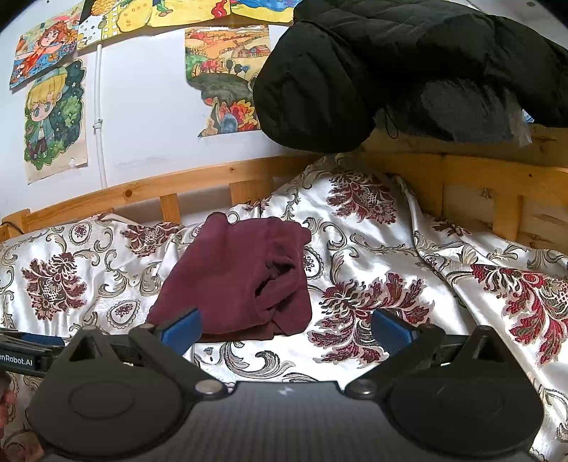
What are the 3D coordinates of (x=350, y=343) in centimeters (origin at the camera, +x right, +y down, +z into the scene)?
(7.4, 11.2, 29.2)

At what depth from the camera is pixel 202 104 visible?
2.150ft

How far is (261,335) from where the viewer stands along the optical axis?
0.318 metres

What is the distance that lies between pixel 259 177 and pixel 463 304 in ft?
1.942

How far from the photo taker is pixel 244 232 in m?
0.484

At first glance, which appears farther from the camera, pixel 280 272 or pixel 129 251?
pixel 129 251

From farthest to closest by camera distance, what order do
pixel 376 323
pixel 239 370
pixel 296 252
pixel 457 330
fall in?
pixel 296 252 > pixel 239 370 > pixel 457 330 > pixel 376 323

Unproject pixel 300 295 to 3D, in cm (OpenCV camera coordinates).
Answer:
(1.7, 6.2, 34.4)

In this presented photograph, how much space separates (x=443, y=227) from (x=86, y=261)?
0.765 m

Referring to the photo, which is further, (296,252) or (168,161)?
(168,161)

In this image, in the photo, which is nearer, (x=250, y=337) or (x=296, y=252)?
(x=250, y=337)

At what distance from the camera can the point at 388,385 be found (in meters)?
0.057

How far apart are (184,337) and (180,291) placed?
0.975 feet

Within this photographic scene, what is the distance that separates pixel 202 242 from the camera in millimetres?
455

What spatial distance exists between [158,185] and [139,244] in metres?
0.163

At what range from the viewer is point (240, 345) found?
316 millimetres

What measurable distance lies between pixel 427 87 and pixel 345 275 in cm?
35.8

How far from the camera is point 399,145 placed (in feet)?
1.855

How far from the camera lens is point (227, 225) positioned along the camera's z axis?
503 mm

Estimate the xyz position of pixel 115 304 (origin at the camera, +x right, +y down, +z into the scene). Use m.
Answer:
(-0.314, 0.103, 0.399)

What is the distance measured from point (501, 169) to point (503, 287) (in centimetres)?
24.2

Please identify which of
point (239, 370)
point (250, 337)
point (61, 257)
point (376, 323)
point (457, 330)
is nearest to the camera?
point (376, 323)

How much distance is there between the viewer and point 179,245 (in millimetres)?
549
